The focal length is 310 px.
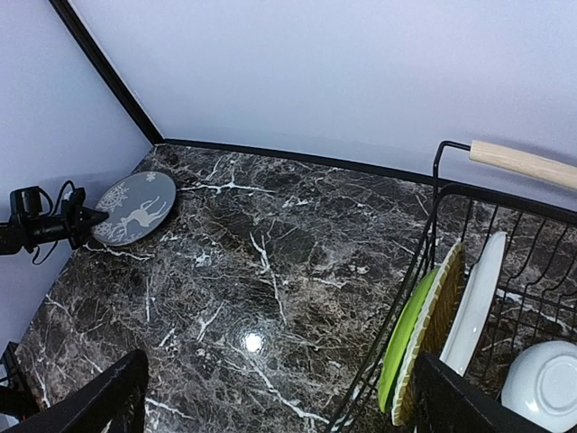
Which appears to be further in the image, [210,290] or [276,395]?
[210,290]

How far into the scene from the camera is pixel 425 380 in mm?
84

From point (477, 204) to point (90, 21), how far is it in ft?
2.840

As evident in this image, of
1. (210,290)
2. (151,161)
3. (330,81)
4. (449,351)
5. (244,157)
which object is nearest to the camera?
(449,351)

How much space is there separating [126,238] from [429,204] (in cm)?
57.1

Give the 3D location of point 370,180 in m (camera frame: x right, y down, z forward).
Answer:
(0.149, -0.059, 0.488)

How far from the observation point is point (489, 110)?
32.0cm

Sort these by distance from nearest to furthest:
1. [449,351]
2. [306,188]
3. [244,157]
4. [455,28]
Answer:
[449,351] < [455,28] < [306,188] < [244,157]

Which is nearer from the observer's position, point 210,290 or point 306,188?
point 210,290

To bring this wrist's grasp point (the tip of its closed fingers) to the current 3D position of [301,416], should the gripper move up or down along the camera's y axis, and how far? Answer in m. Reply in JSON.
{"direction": "down", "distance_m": 0.185}

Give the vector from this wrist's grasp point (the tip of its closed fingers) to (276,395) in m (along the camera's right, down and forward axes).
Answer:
(-0.005, 0.169, 0.247)

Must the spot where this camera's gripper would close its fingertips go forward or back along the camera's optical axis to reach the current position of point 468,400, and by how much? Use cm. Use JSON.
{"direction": "back", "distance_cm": 3.3}

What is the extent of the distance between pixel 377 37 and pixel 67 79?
702 mm

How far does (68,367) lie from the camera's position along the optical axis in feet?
1.493

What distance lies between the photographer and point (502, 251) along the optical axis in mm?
169

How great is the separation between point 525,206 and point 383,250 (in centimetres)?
21.4

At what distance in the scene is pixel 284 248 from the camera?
0.467 m

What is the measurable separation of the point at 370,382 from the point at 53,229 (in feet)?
2.019

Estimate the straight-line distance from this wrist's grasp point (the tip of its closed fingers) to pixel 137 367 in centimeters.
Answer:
4.8

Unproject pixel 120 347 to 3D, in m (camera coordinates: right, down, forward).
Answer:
(-0.274, 0.224, 0.450)

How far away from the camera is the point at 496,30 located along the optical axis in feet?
0.775

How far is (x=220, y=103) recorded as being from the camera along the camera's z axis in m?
0.591

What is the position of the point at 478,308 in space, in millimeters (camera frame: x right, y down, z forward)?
(119, 55, 153)

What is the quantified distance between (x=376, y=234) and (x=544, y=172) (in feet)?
0.862

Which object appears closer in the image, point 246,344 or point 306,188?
point 246,344

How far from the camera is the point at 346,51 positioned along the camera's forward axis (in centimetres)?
36.7

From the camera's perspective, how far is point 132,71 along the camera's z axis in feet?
2.073
